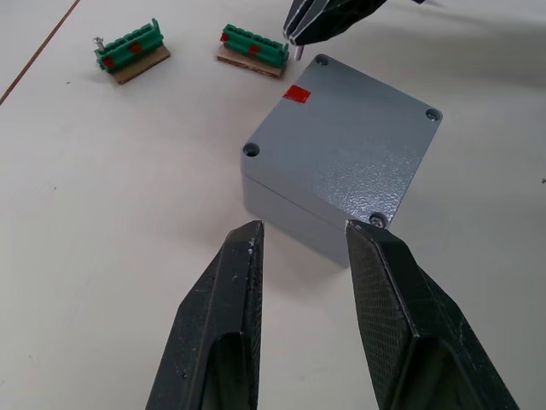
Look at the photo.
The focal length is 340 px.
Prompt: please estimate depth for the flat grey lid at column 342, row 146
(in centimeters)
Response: approximately 15.5 centimeters

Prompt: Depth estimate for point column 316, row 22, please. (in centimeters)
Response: approximately 16.4 centimeters

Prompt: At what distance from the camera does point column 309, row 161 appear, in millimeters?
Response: approximately 150 millimeters

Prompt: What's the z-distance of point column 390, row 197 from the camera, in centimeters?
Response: approximately 14.5 centimeters

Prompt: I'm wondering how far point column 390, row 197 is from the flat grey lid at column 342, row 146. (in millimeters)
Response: approximately 32 millimeters

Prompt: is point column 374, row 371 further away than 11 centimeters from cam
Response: no

